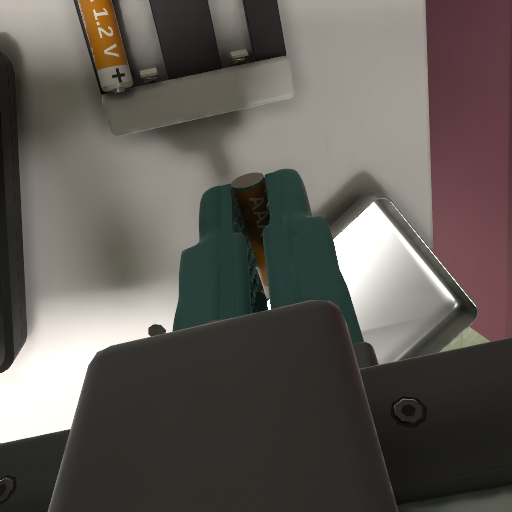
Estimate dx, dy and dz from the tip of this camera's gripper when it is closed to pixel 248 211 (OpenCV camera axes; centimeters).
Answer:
(-0.3, 0.0, -1.2)

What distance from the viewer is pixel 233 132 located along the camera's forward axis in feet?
0.646

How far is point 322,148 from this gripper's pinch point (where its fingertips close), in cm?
6.3

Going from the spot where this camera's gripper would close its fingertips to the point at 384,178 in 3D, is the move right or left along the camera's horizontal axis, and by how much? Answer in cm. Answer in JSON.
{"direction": "right", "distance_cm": 5.5}

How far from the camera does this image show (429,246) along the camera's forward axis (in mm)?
227

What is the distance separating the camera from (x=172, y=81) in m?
0.169

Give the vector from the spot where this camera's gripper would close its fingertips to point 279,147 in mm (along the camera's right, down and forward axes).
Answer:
(9, -31, 44)

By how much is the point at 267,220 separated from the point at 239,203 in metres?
0.010

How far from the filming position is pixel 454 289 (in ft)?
0.759

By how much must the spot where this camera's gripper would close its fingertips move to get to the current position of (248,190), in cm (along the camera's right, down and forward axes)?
(-0.3, -0.6, -1.6)

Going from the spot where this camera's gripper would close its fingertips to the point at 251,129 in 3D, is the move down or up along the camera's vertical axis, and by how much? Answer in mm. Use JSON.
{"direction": "up", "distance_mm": 38}

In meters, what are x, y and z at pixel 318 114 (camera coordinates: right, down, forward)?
(0.026, -0.058, 0.201)

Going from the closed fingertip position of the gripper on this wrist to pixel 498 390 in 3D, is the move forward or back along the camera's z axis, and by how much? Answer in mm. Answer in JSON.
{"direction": "back", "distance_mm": 93}

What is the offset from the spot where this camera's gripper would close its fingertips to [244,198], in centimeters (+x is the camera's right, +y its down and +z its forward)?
(-0.4, -0.3, -1.4)

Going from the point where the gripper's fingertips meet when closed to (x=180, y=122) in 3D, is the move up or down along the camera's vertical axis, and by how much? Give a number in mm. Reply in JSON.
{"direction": "up", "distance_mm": 34}

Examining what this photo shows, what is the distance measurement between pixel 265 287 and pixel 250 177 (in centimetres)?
3.8

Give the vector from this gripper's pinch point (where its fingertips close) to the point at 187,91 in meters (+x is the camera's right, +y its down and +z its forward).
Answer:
(-0.025, -0.044, 0.013)

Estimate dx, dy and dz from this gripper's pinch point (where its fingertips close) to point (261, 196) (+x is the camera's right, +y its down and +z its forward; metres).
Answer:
(0.001, -0.004, -0.013)

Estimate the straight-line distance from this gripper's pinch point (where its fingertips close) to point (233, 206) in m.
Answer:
0.018
